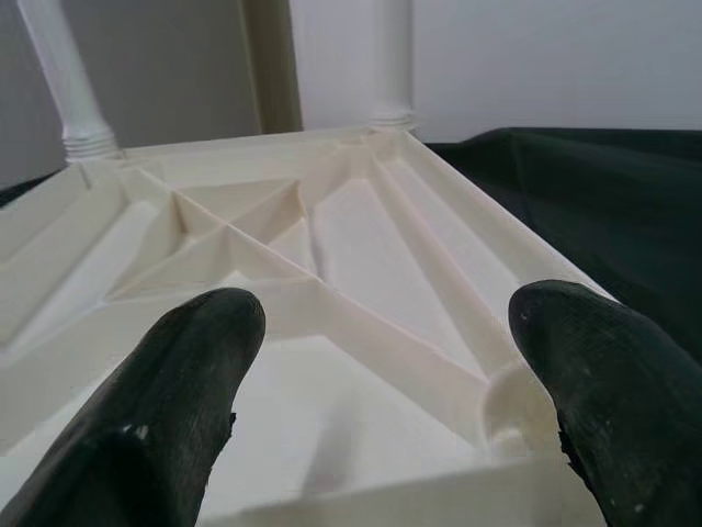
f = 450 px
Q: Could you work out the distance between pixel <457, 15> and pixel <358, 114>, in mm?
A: 133 mm
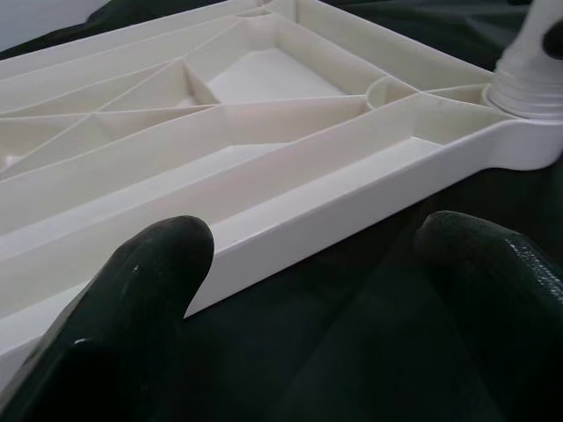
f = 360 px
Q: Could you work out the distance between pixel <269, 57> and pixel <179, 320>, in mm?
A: 312 mm
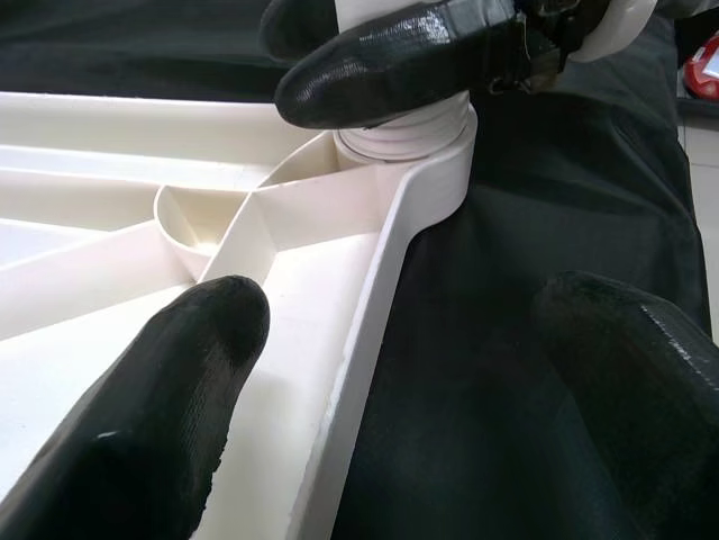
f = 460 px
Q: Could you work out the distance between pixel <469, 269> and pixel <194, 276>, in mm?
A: 98 mm
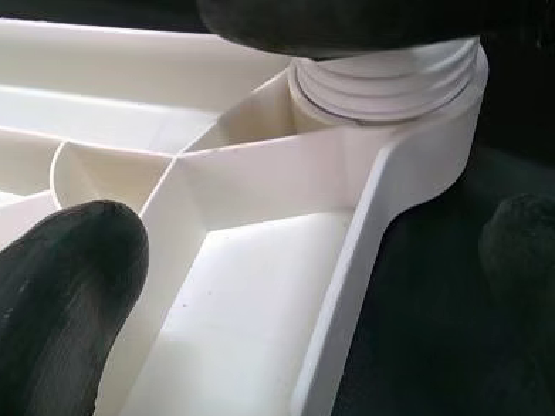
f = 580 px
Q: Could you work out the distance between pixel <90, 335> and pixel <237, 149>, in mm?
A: 85 mm
